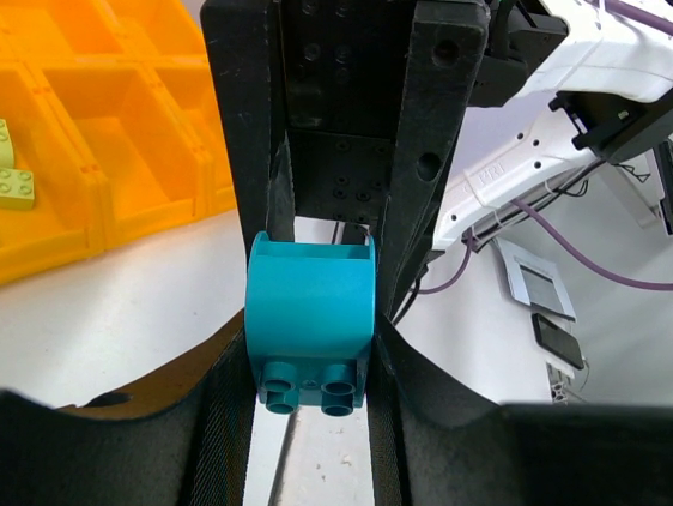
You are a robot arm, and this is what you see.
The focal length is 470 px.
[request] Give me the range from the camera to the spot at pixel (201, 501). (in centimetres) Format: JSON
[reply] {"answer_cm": 8.0}
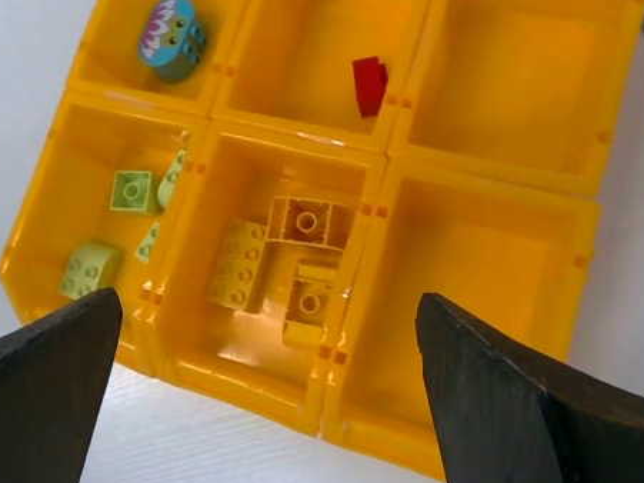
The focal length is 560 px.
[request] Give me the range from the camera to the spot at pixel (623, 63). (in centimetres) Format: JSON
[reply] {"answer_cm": 32.9}
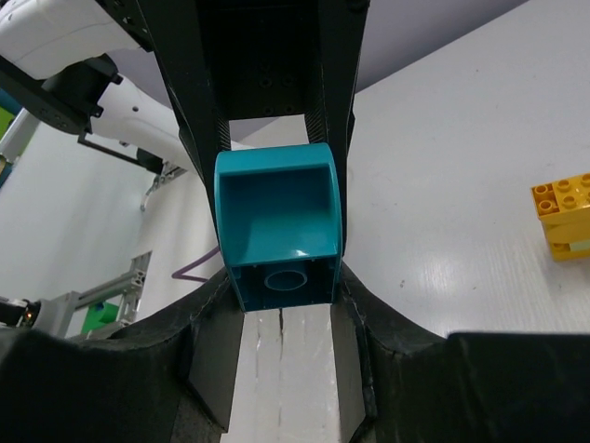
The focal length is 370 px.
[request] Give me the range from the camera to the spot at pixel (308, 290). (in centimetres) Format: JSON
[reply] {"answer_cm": 13.2}
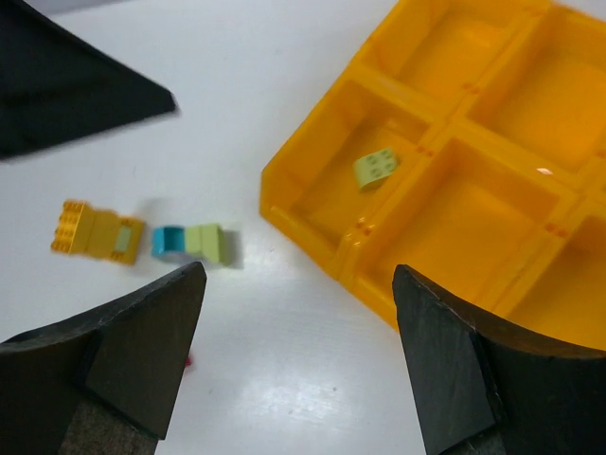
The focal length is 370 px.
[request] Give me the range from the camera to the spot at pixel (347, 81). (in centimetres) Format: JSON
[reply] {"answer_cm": 36.1}
